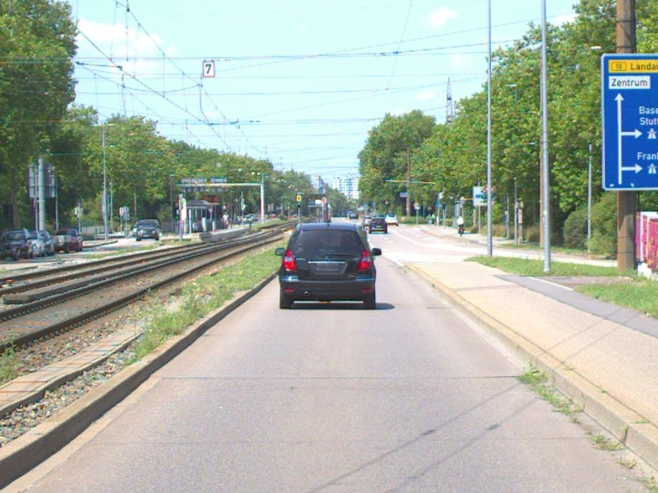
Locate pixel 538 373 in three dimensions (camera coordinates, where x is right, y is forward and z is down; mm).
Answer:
(2090, 23761, 1256)

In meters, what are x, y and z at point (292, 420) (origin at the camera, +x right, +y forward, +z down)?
(-0.29, 18.99, 1.38)

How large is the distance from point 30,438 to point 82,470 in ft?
3.07

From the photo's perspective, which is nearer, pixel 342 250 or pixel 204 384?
pixel 204 384

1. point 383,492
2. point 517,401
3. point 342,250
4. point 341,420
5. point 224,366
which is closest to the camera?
point 383,492

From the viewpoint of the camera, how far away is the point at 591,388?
2120 cm

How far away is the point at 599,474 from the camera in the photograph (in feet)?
48.5

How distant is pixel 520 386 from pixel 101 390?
433cm

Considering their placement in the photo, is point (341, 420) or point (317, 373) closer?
point (341, 420)

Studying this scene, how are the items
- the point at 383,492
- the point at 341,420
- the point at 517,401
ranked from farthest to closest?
1. the point at 517,401
2. the point at 341,420
3. the point at 383,492

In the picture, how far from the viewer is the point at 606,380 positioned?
828 inches

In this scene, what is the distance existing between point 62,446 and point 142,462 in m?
0.77

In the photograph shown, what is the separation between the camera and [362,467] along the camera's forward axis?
50.2 feet

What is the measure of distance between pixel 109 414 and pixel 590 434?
12.8 ft

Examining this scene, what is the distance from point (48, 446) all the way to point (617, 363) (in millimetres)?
9096

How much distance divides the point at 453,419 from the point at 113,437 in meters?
2.96

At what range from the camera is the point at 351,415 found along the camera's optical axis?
19.5 meters

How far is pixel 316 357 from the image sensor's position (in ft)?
88.0

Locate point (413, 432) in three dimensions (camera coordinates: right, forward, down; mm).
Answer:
(630, 17896, 1390)

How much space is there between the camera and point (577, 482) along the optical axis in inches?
568

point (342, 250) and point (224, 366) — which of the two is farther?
point (342, 250)

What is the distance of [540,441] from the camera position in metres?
17.1

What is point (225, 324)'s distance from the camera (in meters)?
34.4
